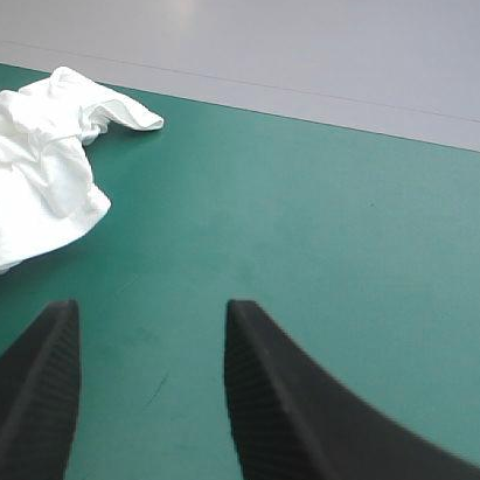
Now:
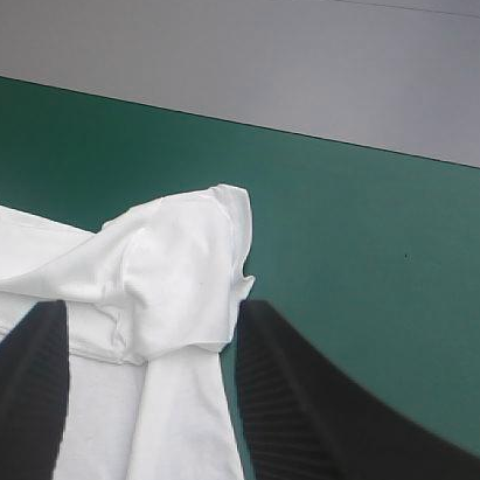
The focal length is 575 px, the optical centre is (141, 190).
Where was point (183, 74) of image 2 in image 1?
hidden
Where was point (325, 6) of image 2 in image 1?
[259, 89]
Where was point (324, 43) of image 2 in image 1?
hidden
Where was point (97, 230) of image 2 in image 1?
hidden
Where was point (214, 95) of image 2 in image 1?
hidden
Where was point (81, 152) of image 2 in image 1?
hidden
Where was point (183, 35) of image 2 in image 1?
hidden
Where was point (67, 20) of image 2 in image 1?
hidden
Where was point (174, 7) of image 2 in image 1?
[120, 80]
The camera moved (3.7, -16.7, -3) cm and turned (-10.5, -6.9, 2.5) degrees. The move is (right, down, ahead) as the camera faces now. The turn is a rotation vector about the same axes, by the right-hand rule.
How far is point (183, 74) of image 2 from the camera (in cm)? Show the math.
Same point in image 1: hidden, so can't triangulate
Depth ~ 209.0 cm
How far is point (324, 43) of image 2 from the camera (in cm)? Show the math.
Same point in image 1: hidden, so can't triangulate
Depth ~ 214.2 cm
